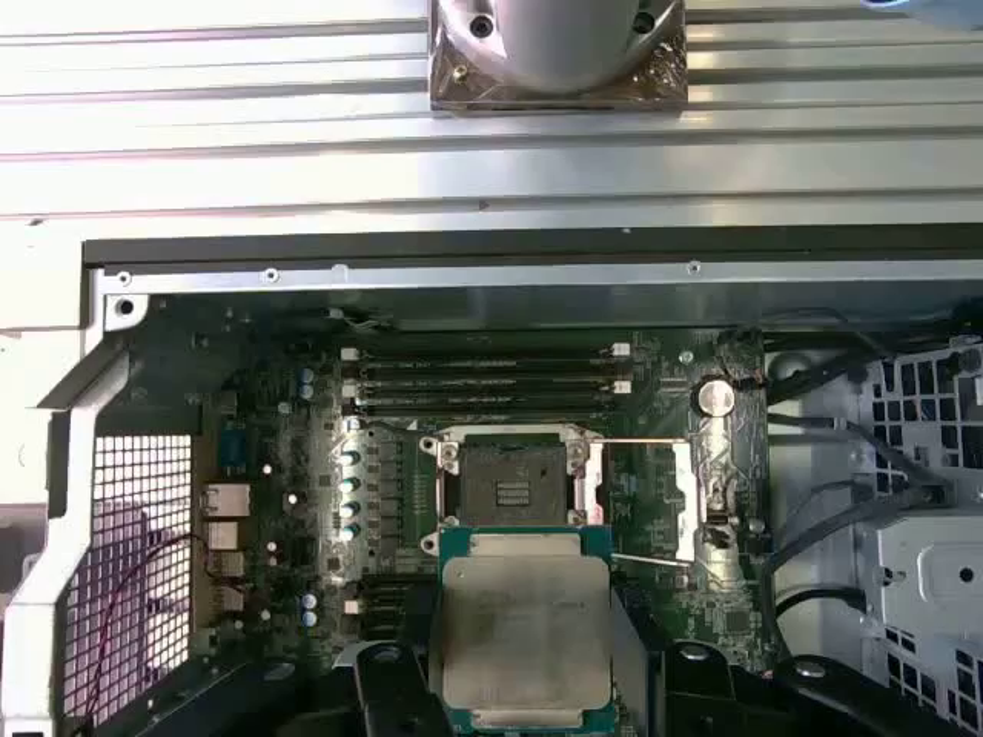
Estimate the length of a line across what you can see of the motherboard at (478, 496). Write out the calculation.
Real span ≈ 28.2 cm
Edges: (250, 494), (767, 500)
Apparent span = √((767 - 250)² + (500 - 494)²) = 517 px
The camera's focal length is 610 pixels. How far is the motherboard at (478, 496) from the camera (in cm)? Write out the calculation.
Distance = focal length × real span / apparent span = 610 × 28.2 / 517 = 33.3 cm
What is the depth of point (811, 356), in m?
0.36
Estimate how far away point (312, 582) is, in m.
0.34
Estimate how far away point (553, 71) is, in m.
0.35
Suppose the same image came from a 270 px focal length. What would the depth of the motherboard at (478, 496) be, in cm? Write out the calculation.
Distance = focal length × real span / apparent span = 270 × 28.2 / 517 = 14.7 cm
